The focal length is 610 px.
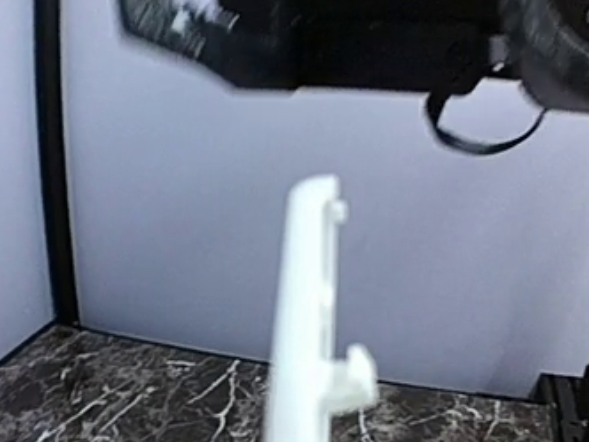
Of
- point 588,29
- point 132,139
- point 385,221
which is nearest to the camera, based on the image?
point 588,29

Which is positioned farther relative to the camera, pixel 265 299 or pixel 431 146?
pixel 265 299

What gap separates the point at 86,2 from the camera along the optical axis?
2.628 feet

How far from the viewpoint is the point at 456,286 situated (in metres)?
0.774

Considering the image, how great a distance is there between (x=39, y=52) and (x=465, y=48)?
797mm

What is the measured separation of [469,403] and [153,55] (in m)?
0.613

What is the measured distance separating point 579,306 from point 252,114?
1.627ft

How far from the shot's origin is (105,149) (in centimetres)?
86.0

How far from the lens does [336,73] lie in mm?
177

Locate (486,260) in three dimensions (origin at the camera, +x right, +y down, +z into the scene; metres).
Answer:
(0.247, 0.048, 0.754)

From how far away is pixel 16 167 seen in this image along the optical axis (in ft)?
2.634

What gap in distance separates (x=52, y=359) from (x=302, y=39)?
0.714 m

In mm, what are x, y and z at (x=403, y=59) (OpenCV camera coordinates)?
(31, -46, 167)

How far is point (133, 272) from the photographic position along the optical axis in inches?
35.36

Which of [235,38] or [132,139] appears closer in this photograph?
[235,38]

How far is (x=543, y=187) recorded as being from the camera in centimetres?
70.8

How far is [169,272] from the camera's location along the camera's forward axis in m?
0.882

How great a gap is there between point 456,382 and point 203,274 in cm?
39.3

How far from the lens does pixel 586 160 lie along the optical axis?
68.3 centimetres

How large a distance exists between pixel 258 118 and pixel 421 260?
28.0cm

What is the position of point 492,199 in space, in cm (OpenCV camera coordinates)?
(24.5, -2.8, 73.1)

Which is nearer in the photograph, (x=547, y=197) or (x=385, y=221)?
(x=547, y=197)

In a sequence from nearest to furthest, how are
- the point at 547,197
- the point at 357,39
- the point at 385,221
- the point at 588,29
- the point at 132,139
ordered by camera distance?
the point at 588,29 < the point at 357,39 < the point at 547,197 < the point at 385,221 < the point at 132,139
